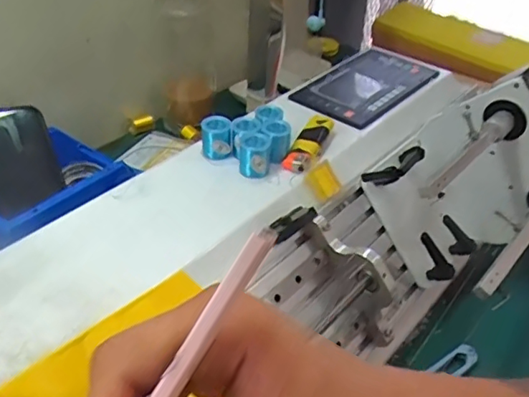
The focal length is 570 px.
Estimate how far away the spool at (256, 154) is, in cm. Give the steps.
Edge pixels: (253, 131), (253, 178)
Real span ~ 3.9 cm
Span in pixels = 178 - 131 = 47 px
Distance from the camera = focal length * real span / span in pixels = 570 * 3.9 / 47 = 47.3 cm
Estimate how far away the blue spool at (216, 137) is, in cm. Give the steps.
Edge pixels: (216, 115), (216, 160)
Real span ~ 3.9 cm
Span in pixels = 160 - 115 = 45 px
Distance from the camera = focal length * real span / span in pixels = 570 * 3.9 / 45 = 49.4 cm
